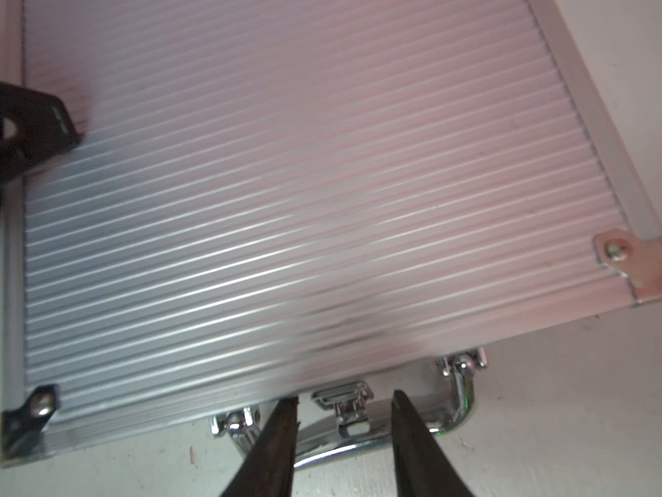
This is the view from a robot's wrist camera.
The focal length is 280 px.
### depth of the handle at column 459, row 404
That's 5.0 in.

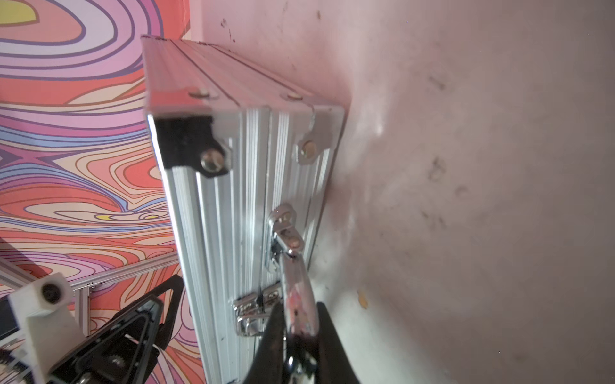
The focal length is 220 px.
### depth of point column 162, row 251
That's 32.3 in.

